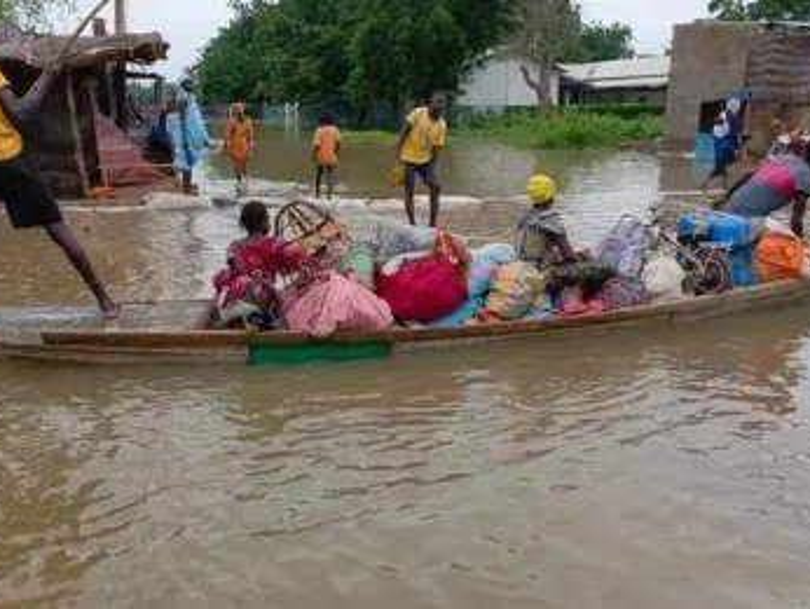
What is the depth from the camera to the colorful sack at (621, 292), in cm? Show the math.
Edges: (600, 294), (648, 294)
Physical size across the line of sight ≈ 30.5 cm
Size in pixels = 648 − 600 = 48 px
Focal length ≈ 1050 px
Distance = focal length × physical size / size in pixels = 1050 × 30.5 / 48 = 667.2 cm
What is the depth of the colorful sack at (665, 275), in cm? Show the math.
Edges: (662, 255), (662, 300)
Physical size across the line of sight ≈ 30.1 cm
Size in pixels = 300 − 255 = 45 px
Distance = focal length × physical size / size in pixels = 1050 × 30.1 / 45 = 702.3 cm
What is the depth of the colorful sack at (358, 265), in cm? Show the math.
Edges: (367, 242), (364, 285)
Physical size across the line of sight ≈ 25.5 cm
Size in pixels = √((367 − 364)² + (285 − 242)²) = 43 px
Distance = focal length × physical size / size in pixels = 1050 × 25.5 / 43 = 622.7 cm
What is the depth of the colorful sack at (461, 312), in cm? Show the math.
Edges: (434, 327), (484, 296)
Physical size across the line of sight ≈ 35.3 cm
Size in pixels = √((484 − 434)² + (327 − 296)²) = 59 px
Distance = focal length × physical size / size in pixels = 1050 × 35.3 / 59 = 628.2 cm
